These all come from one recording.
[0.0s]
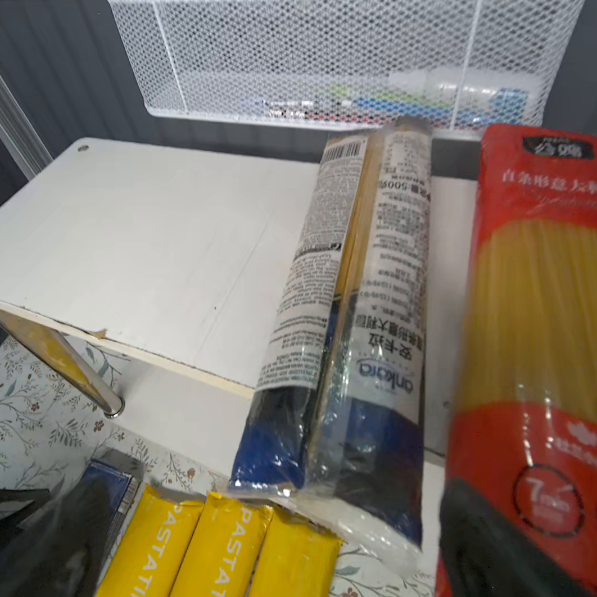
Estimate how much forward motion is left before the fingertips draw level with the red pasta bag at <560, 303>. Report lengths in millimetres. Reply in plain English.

Around 90 mm to go.

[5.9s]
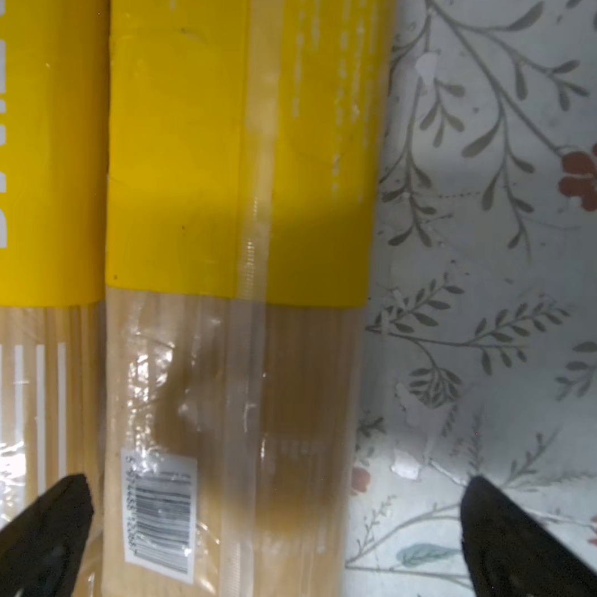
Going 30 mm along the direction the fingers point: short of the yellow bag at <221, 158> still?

Yep

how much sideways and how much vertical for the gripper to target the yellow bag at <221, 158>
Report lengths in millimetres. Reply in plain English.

I'd say 13 mm left and 70 mm up.

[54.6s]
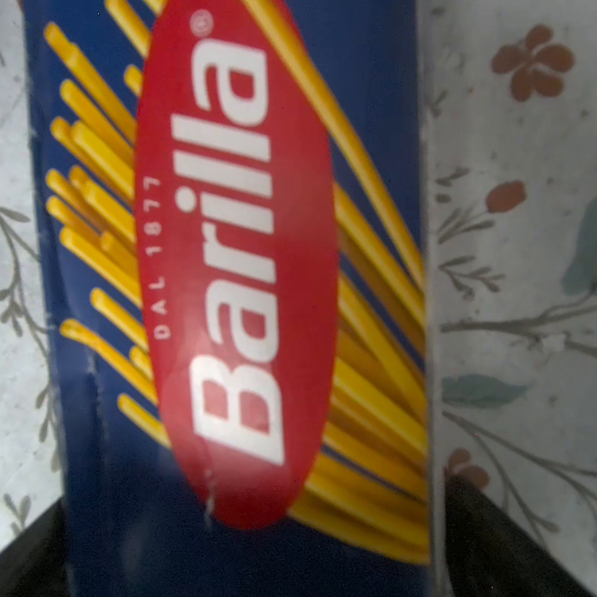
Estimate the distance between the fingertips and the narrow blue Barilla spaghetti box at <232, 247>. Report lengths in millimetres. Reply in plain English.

That's about 65 mm.

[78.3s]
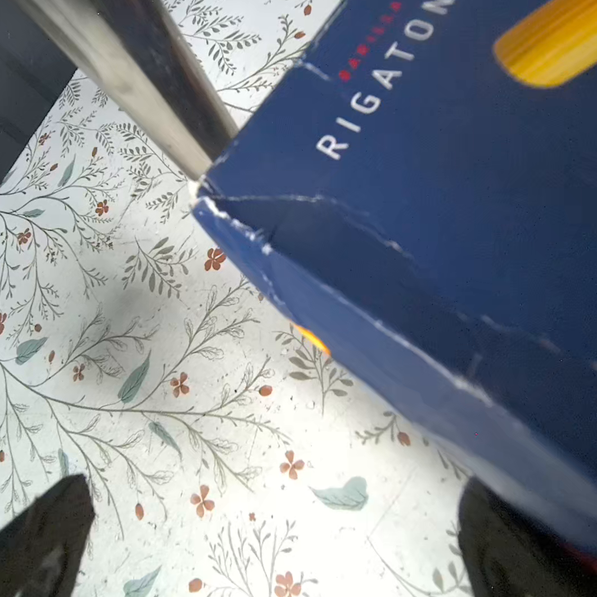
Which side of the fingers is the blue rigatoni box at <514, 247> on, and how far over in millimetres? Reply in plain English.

About 42 mm right.

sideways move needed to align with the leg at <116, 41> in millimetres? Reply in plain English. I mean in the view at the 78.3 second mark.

About 38 mm left.

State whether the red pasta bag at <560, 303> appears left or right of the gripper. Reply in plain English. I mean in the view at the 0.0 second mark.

Right!

